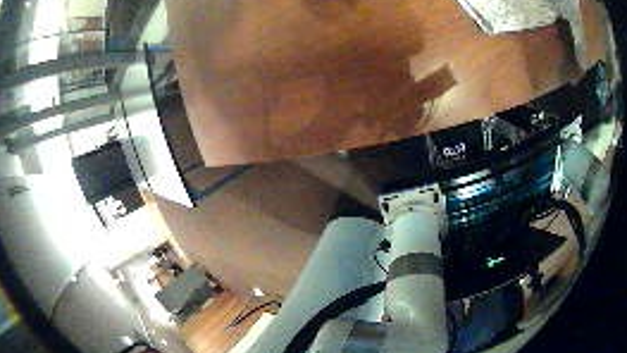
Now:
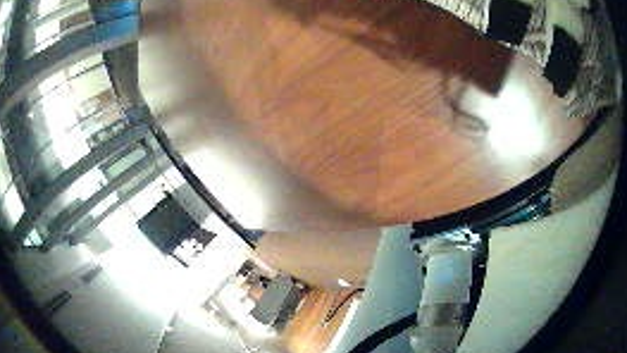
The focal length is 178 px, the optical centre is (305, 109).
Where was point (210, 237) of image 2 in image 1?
[137, 204]
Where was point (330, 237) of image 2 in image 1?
[262, 236]
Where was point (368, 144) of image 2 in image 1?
[390, 52]
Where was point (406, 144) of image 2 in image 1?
[413, 56]
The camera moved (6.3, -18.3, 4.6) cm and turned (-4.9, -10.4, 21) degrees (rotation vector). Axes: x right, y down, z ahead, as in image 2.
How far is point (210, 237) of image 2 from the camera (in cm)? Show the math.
In image 1: (137, 204)
Lens distortion: too large to triangulate
Estimated depth ≈ 468.9 cm
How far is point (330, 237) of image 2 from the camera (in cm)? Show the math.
In image 1: (262, 236)
Lens distortion: too large to triangulate
Estimated depth ≈ 170.9 cm
